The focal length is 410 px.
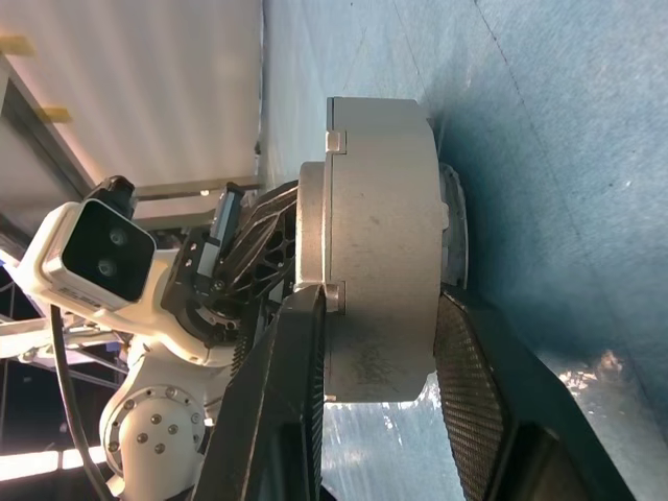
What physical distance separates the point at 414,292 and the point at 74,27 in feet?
2.737

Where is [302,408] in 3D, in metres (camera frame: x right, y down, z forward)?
(-0.004, 0.023, 0.061)

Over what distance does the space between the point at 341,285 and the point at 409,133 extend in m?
0.041

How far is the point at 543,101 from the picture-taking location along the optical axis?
0.089 meters

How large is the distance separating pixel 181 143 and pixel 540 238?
0.945 meters

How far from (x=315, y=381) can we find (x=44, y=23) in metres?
0.848

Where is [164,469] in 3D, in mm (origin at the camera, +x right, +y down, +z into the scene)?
(-97, 129, 241)

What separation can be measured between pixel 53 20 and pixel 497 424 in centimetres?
86.5

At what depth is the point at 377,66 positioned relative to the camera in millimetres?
187

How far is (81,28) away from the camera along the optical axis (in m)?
0.684

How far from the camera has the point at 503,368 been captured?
0.065 meters

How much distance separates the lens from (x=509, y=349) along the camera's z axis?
68mm

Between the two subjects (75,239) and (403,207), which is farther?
(75,239)

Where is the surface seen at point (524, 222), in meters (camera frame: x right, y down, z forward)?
(0.046, -0.007, 0.097)

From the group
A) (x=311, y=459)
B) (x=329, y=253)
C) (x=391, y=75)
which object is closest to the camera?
(x=311, y=459)

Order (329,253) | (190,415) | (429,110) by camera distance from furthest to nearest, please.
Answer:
1. (190,415)
2. (429,110)
3. (329,253)

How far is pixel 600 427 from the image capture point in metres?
0.080

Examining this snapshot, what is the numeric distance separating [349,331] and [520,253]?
1.80 inches

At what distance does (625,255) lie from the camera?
0.073m

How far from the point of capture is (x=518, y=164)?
9.8cm

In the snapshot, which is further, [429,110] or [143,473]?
[143,473]

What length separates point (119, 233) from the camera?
0.195 meters

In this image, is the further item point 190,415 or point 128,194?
point 190,415
